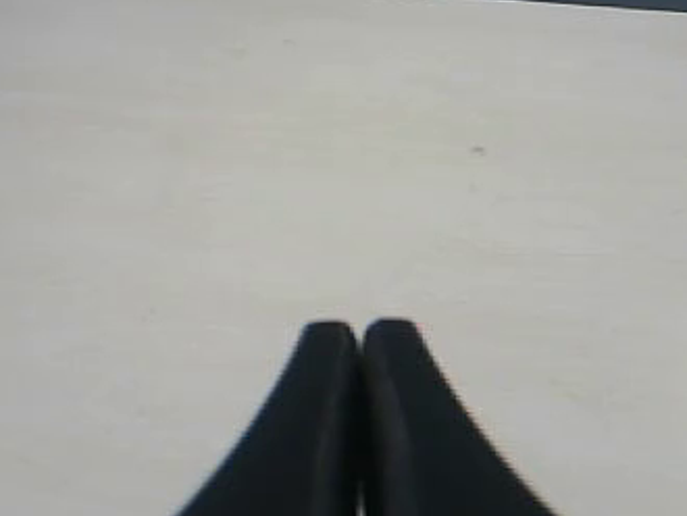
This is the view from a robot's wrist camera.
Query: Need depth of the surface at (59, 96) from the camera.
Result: The camera is 57.8 cm from the surface at (59, 96).
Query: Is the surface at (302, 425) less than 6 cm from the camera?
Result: no
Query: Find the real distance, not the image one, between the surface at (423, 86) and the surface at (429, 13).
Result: Just about 10.3 cm.
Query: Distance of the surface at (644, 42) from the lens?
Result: 64.6 cm from the camera.
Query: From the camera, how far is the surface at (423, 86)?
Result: 59.6 cm, roughly.
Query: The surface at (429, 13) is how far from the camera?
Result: Close to 67.6 cm.
